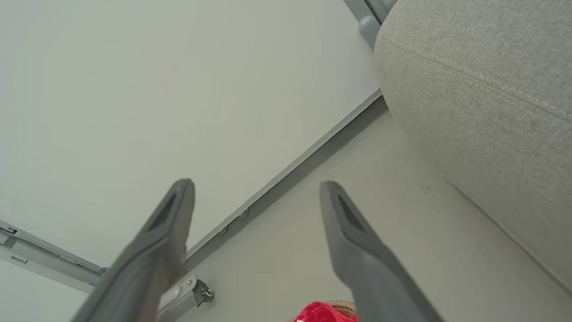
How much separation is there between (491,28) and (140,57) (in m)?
0.585

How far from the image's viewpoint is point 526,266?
0.465m

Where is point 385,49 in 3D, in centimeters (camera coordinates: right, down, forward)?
(12.5, -14.2, 42.1)

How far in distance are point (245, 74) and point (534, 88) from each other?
539mm

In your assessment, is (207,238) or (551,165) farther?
(207,238)

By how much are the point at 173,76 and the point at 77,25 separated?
202 mm

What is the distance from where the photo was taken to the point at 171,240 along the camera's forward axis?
8.3 centimetres

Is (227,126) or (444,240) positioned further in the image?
(227,126)

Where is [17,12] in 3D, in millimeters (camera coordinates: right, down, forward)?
(-493, -276, 512)

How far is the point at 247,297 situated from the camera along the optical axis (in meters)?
0.764

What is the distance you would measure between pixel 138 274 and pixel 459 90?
12.24 inches

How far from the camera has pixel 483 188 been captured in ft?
1.121

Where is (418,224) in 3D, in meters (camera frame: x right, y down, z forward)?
(0.238, 0.115, 0.605)

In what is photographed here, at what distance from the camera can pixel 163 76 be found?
0.646 metres

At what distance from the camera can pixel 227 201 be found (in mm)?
854

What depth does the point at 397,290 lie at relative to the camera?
0.072m

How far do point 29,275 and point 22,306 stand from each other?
0.077 meters

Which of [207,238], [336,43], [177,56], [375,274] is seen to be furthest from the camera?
[207,238]

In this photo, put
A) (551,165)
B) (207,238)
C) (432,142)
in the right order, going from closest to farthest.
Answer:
(551,165)
(432,142)
(207,238)

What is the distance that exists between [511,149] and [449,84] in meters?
0.082

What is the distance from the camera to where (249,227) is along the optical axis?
92.5 cm

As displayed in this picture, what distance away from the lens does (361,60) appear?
2.402 feet

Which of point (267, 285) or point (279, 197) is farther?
point (279, 197)
